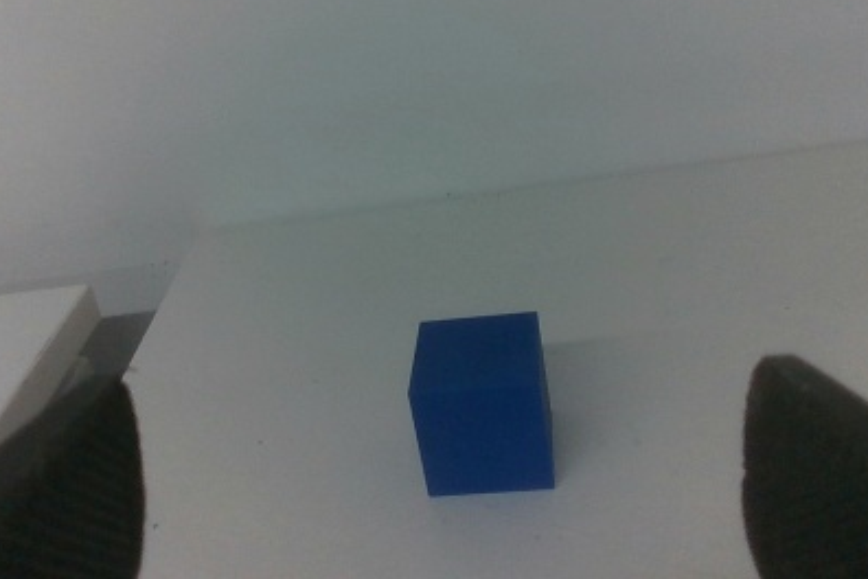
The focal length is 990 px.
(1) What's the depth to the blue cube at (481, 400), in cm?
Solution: 37.1 centimetres
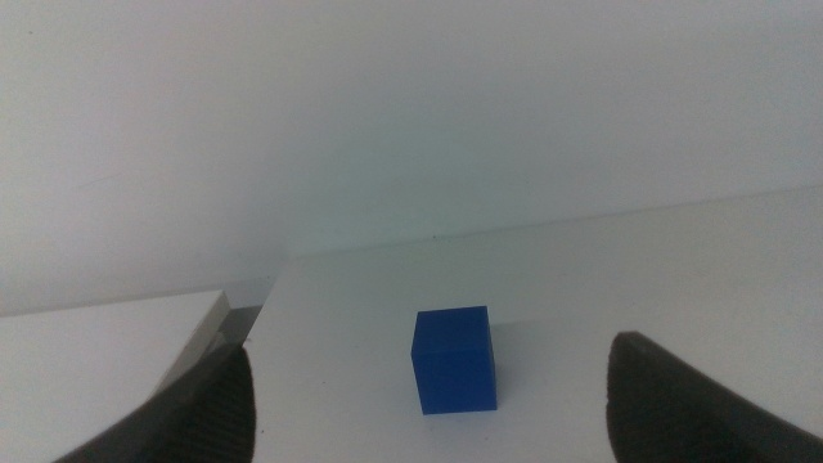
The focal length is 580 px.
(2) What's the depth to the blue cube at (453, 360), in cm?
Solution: 37.2 centimetres
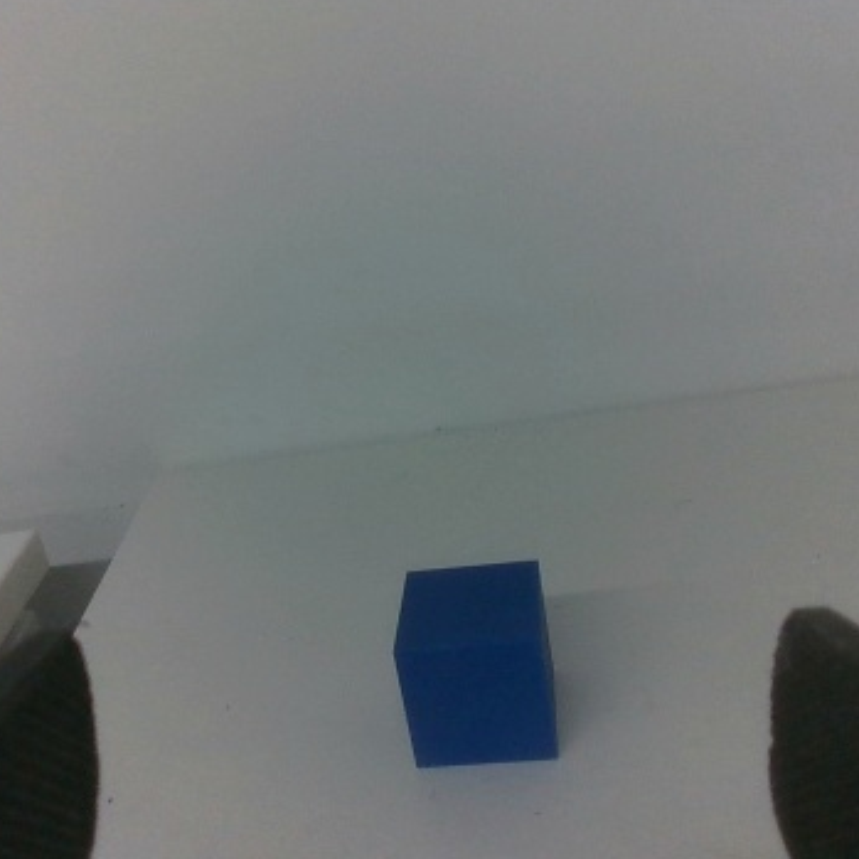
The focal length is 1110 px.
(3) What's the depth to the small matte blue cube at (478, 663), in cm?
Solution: 37.2 centimetres
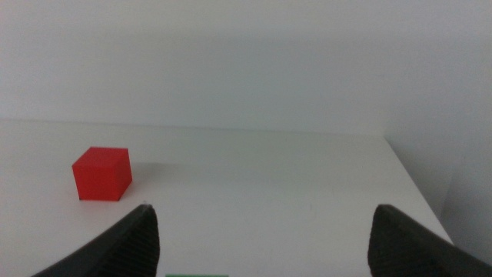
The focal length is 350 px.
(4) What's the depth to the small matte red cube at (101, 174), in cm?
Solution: 42.3 centimetres
